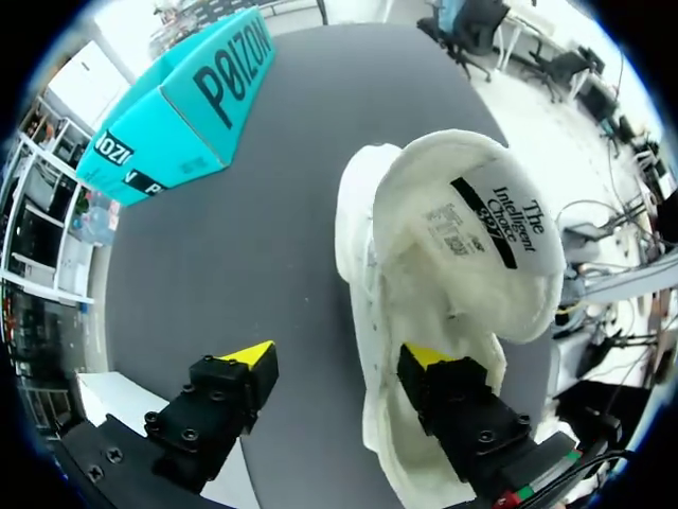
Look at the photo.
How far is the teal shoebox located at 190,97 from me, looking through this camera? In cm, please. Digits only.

15.2

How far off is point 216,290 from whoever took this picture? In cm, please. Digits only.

21.6

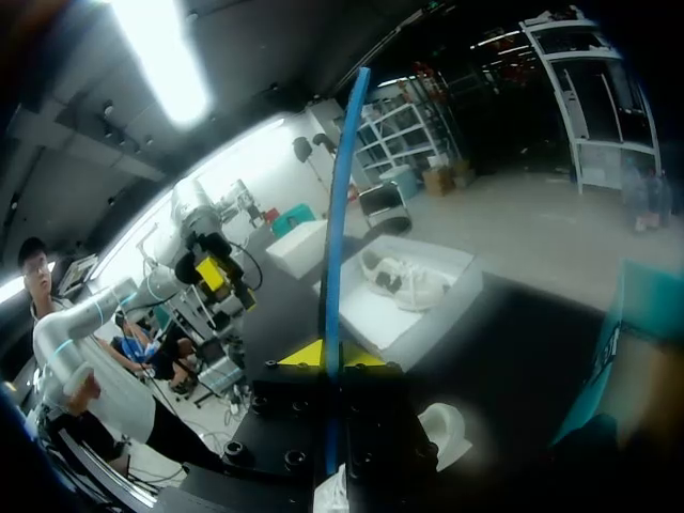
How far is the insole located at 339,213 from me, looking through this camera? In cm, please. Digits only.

10.2

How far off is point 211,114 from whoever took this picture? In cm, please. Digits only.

327.0

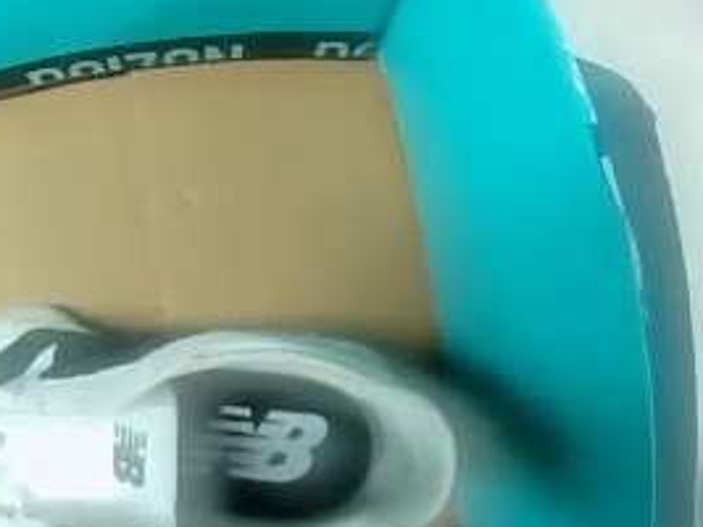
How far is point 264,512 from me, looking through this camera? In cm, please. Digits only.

20.7

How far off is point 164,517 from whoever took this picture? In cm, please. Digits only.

16.3

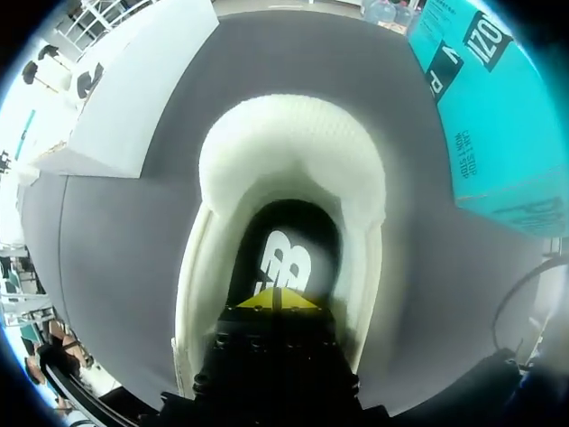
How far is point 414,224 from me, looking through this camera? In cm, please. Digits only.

13.7

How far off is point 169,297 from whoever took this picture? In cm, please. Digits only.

14.1

